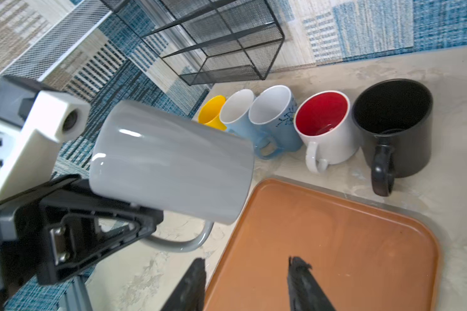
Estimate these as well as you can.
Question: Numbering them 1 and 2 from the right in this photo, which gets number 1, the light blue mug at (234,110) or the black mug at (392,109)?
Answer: The black mug.

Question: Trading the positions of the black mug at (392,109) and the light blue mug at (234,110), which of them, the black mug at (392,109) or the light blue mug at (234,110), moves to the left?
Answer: The black mug.

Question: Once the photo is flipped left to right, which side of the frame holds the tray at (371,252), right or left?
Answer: Left.

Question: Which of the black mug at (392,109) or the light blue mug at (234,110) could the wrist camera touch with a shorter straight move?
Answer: The black mug.

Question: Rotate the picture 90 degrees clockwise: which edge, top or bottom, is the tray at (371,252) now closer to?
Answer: Bottom.

